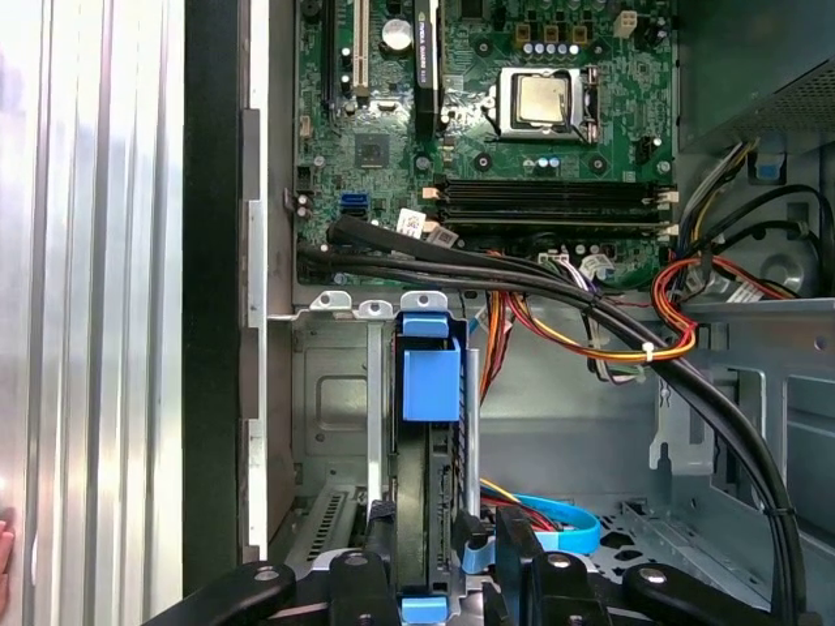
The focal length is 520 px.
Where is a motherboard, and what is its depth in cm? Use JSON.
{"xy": [471, 124], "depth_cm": 33.6}
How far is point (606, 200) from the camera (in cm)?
33.0
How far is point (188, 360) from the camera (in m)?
0.17
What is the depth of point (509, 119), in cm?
33.2
